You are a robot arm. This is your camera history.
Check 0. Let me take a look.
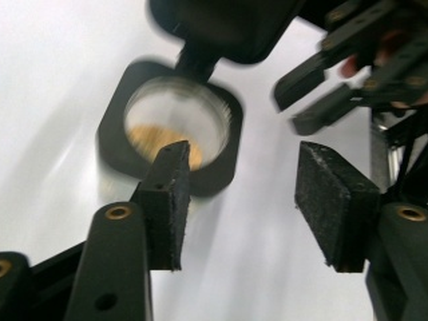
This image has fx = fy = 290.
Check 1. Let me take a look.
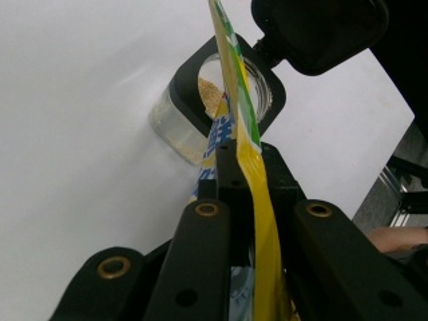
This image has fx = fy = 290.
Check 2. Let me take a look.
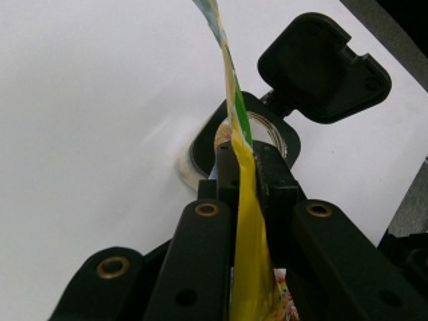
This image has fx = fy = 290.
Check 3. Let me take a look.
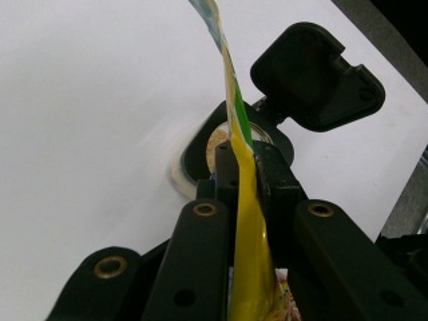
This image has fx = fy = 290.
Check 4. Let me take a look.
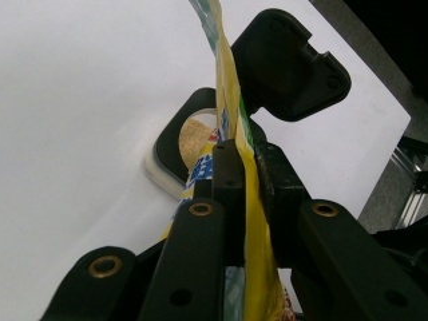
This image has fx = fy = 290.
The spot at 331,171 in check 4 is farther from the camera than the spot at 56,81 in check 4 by 9.7 cm.
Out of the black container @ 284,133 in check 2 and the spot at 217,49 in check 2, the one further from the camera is the spot at 217,49 in check 2.
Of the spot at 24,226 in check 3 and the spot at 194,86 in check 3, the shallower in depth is the spot at 24,226 in check 3.
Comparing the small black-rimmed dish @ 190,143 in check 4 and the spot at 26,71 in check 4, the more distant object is the spot at 26,71 in check 4.
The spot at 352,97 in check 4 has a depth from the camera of 38.9 cm.
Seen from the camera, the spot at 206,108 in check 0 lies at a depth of 17.8 cm.
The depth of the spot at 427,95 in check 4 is 121.7 cm.
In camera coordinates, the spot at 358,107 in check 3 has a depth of 18.1 cm.
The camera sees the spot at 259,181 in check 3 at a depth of 9.0 cm.
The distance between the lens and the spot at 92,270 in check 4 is 5.7 cm.
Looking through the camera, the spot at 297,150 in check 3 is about 32.8 cm away.
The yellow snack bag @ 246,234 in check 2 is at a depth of 8.0 cm.
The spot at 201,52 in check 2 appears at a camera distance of 30.9 cm.
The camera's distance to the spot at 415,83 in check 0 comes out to 15.4 cm.
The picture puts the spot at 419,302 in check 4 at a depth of 4.7 cm.
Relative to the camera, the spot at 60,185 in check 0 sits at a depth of 20.0 cm.
